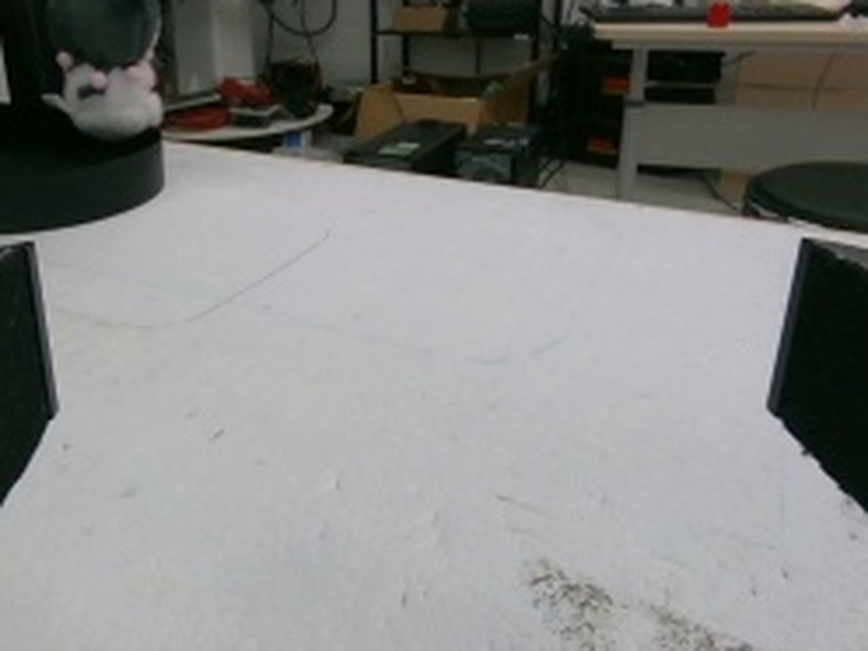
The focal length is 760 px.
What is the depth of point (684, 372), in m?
0.254
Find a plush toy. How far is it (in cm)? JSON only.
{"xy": [103, 19], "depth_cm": 44.6}
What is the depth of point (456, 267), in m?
0.343
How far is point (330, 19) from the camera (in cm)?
338.1
